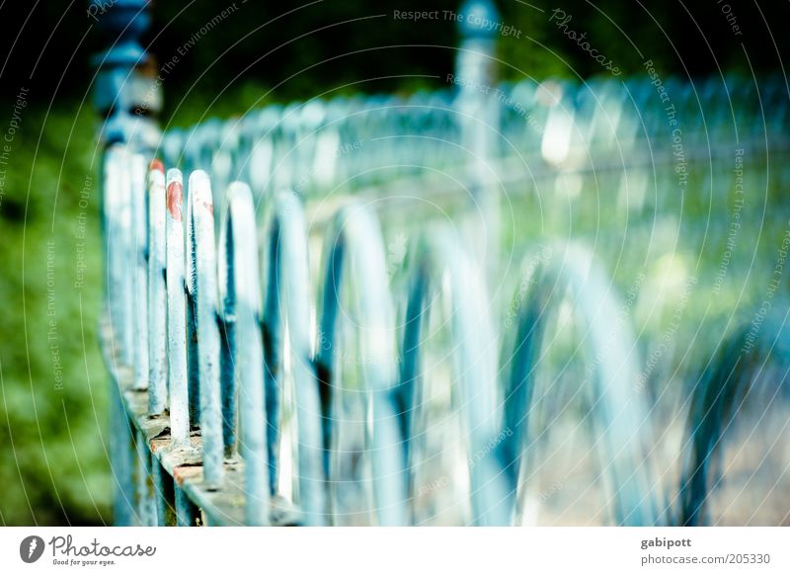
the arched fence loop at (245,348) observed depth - 76 centimetres.
